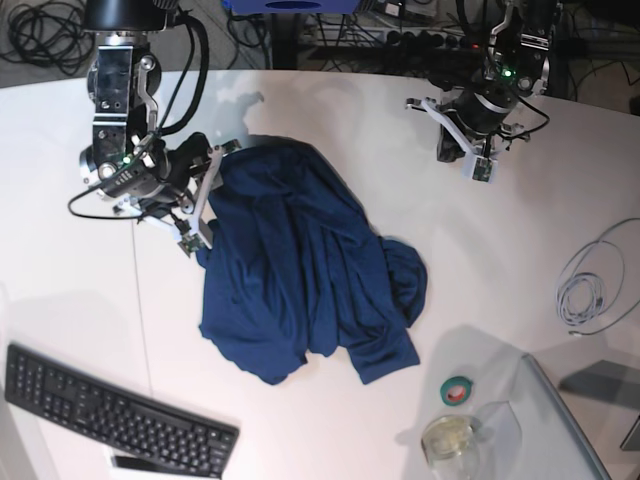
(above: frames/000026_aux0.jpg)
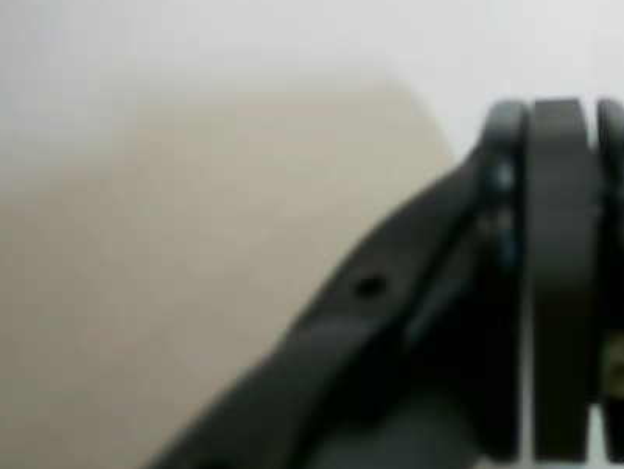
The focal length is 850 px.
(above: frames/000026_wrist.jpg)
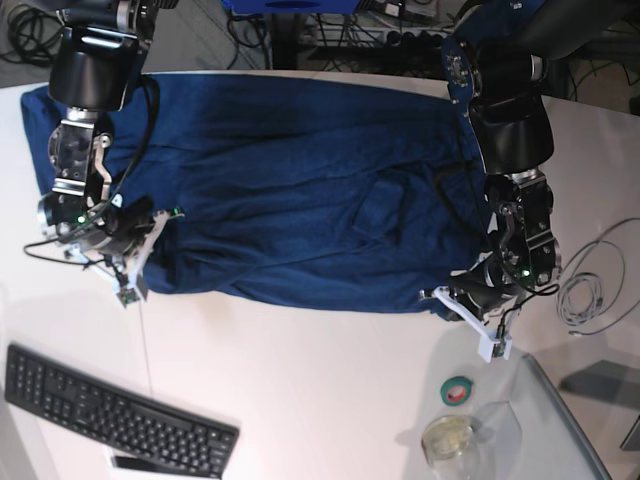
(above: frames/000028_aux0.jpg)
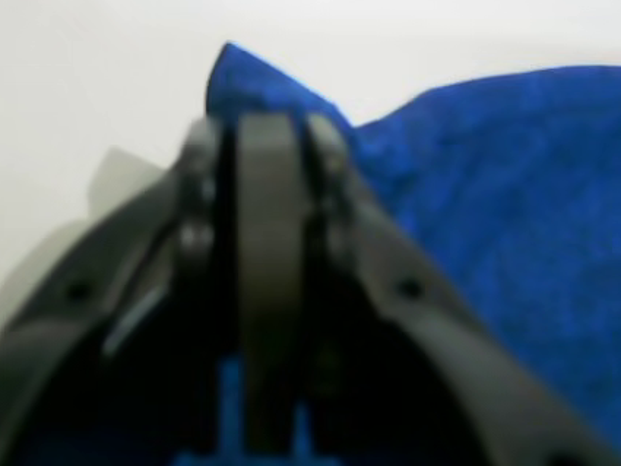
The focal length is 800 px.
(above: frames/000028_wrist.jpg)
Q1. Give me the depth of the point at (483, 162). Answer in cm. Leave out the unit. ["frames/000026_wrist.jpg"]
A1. 10.4

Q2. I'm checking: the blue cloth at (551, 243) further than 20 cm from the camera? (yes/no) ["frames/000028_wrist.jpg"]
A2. No

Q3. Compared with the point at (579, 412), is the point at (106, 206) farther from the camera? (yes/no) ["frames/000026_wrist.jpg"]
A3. Yes

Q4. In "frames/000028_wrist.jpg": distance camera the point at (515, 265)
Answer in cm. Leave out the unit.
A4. 16.0

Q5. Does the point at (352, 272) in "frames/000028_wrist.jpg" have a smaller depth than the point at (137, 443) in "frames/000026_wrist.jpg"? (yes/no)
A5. Yes

